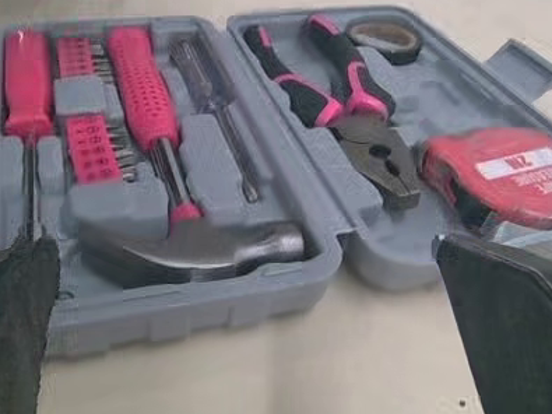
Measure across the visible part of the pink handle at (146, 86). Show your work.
Real size ≈ 2.1 cm
Opposite edges: (121, 93), (164, 82)
Size in the image = √((164 - 121)² + (93 - 82)²) = 44 px
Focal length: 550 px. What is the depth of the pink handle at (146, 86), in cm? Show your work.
Distance from the camera = focal length · real size / size in the image = 550 · 2.1 / 44 = 26.2 cm
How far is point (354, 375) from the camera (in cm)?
16.5
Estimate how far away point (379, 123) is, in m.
0.239
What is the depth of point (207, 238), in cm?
18.3
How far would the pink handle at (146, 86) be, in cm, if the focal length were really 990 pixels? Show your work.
Distance from the camera = focal length · real size / size in the image = 990 · 2.1 / 44 = 47.2 cm
